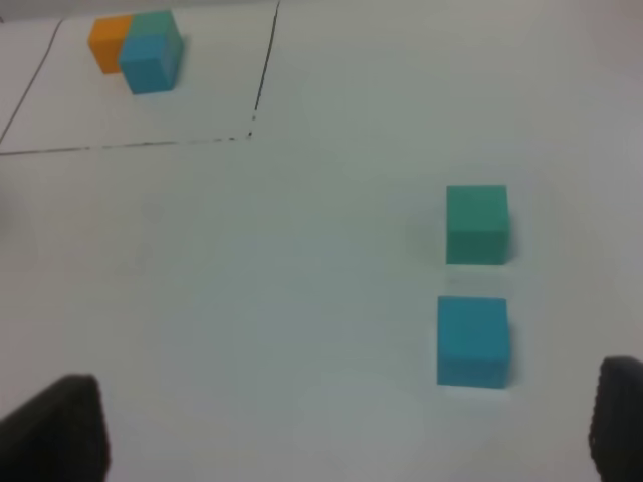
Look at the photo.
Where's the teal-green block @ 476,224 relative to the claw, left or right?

Right.

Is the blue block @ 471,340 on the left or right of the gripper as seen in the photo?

Right.

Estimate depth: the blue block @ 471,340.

35.9 cm.

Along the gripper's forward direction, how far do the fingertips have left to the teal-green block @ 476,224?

28.3 cm.

